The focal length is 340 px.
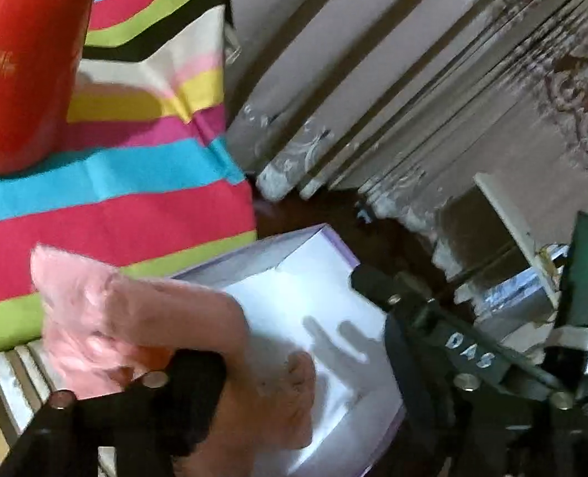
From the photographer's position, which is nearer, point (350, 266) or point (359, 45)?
point (350, 266)

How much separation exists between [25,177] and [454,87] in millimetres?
1515

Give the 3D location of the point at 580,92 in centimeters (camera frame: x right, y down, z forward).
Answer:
(135.0, -67.6, 108.0)

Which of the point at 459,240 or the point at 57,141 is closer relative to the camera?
the point at 57,141

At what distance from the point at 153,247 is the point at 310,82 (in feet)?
2.31

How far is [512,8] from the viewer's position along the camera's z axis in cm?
81.3

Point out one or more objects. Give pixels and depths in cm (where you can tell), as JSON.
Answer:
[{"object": "tall red flask", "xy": [21, 35]}, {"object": "striped tablecloth", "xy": [105, 196], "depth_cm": 27.4}, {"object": "pink soft cloth", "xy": [138, 318]}]

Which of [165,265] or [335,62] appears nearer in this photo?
[165,265]

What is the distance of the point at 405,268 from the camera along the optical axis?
6.343 feet

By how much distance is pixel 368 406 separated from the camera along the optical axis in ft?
1.34

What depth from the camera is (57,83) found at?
19.4 centimetres

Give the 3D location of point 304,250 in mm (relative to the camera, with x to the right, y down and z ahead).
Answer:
(15, 17, 474)

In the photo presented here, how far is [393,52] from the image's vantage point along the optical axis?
2.800ft

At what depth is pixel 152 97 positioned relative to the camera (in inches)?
15.12

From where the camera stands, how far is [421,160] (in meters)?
1.64

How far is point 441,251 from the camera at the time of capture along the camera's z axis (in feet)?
6.08

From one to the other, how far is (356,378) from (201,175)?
34.9 cm

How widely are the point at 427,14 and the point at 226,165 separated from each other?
782 mm
